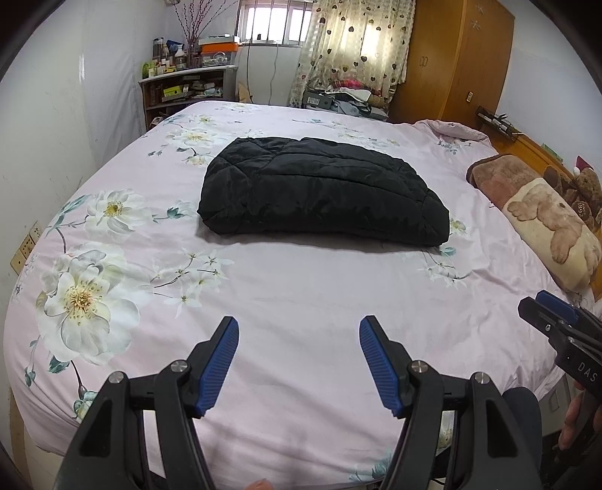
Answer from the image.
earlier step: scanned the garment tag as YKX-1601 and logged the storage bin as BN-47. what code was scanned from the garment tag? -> YKX-1601
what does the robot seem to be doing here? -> it seems to be handling or folding a piece of soft laundry on a bed.
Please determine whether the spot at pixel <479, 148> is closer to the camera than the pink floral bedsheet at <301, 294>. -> no
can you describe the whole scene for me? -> this is a bedroom seen from just behind a gripper with blue pads on its fingers, with a second gripper partly visible at the right. most of the view is a bed with a floral cover, with some soft bundled fabric lying on it and a teddy bear pillow off to the side. at the back there's a cluttered shelf, a window with a patterned curtain and a wooden wardrobe.
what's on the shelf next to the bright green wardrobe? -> the wardrobe is brown wood, not green.
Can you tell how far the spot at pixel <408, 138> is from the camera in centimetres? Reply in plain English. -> The depth at the spot at pixel <408, 138> is 102.7 centimetres.
